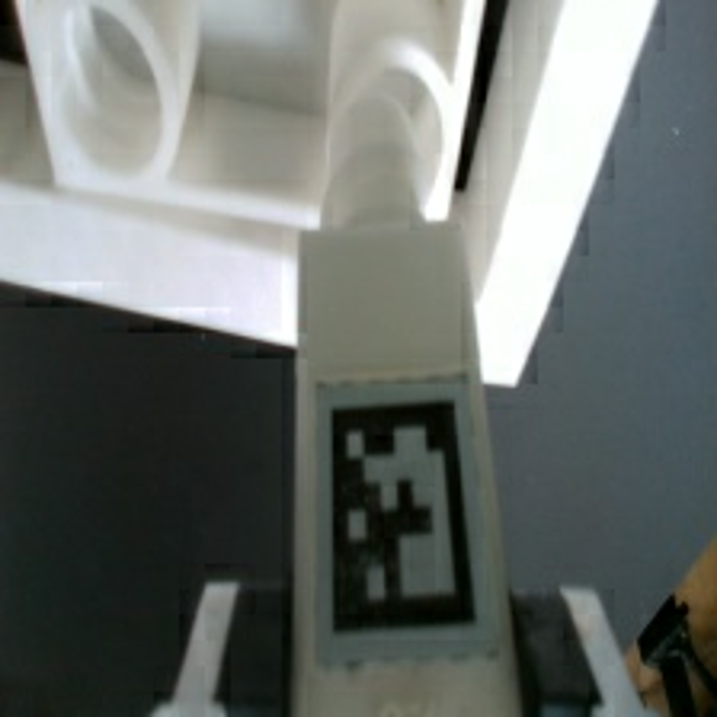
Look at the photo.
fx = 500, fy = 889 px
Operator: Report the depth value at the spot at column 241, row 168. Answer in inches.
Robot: around 5.3 in
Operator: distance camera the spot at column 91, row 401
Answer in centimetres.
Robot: around 20.6 cm
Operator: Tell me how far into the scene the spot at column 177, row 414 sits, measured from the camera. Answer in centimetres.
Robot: around 20.9 cm
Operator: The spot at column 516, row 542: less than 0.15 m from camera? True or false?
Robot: false
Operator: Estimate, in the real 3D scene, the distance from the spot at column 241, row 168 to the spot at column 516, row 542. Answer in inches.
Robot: around 6.9 in
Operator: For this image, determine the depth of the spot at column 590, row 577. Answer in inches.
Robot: around 10.4 in
